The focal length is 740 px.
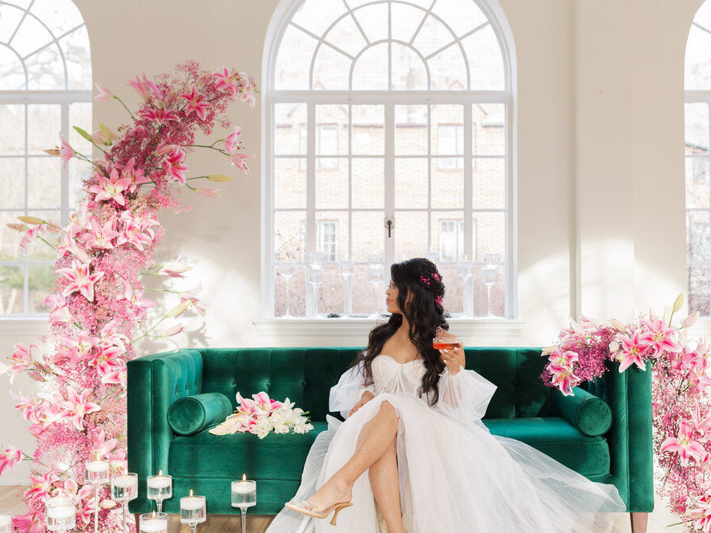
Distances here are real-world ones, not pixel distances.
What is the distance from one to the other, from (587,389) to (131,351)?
7.23 ft

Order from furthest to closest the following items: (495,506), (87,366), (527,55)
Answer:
(527,55) > (87,366) > (495,506)

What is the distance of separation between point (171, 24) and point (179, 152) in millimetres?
1250

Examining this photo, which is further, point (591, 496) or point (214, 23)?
point (214, 23)

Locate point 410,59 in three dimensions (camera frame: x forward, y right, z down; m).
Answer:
(4.56, 0.34, -1.28)

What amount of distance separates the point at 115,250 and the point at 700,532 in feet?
9.46

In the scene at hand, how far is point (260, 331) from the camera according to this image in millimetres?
4262

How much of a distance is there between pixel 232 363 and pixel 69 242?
3.43 feet

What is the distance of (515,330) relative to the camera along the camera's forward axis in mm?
4200

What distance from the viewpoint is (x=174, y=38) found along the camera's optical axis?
436 centimetres

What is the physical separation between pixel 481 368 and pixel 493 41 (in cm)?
206

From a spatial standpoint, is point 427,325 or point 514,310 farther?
point 514,310

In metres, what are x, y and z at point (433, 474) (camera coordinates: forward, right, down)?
(2.81, 0.30, 0.80)

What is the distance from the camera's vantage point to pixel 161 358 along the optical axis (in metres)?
3.35

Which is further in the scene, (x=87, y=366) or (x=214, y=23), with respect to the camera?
(x=214, y=23)

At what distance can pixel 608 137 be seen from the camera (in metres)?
4.09

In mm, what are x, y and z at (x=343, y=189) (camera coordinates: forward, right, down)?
(4537, -72, -472)

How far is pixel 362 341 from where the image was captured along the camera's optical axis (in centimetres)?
424

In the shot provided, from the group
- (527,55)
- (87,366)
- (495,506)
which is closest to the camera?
(495,506)

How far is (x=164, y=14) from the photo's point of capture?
4367 mm

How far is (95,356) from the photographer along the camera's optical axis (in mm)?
3320

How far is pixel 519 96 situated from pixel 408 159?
760 millimetres

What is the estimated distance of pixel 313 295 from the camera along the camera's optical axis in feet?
14.5
